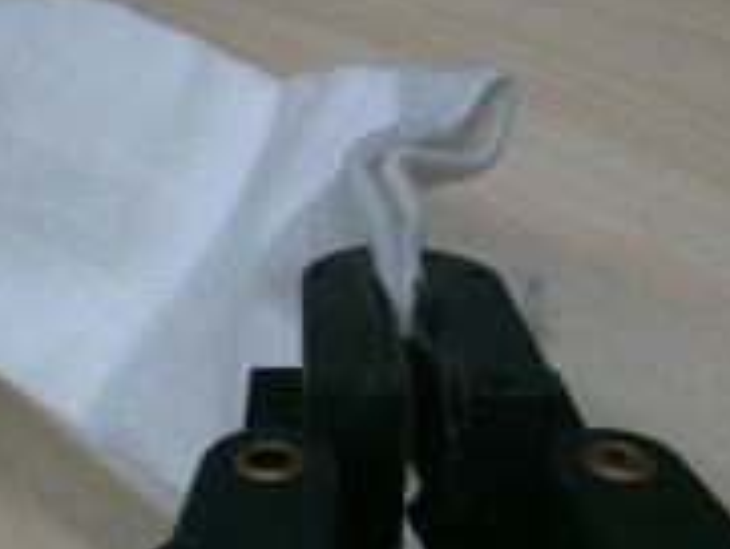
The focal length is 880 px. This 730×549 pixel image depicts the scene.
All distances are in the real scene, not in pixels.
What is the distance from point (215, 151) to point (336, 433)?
0.345 feet

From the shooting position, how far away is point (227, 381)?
0.143 m

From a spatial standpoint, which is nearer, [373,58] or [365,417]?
[365,417]

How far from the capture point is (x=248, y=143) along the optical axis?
17.0cm

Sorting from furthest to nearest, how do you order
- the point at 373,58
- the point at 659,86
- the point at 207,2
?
the point at 207,2 → the point at 373,58 → the point at 659,86

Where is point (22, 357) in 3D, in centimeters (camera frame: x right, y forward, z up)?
(-6.8, 17.0, -1.6)

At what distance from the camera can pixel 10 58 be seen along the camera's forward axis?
0.558ft

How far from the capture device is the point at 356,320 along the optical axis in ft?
0.288

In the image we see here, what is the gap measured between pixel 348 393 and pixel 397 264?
3.2 cm

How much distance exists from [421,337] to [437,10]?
179mm

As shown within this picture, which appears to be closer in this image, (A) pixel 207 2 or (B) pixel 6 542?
(B) pixel 6 542

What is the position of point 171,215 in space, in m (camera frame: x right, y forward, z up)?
(-0.038, 0.171, 0.011)

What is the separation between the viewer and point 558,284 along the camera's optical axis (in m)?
0.198

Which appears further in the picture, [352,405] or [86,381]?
[86,381]

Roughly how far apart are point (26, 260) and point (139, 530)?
6.2 cm

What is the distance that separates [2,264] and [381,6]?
0.449 feet

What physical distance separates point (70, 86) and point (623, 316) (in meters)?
0.125

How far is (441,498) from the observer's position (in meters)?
0.080

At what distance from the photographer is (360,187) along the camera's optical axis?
0.370 ft

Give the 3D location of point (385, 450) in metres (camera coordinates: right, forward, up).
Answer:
(0.002, 0.078, -0.016)

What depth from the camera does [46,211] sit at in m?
0.172

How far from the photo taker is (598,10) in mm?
240

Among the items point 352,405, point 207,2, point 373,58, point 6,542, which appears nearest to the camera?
point 352,405
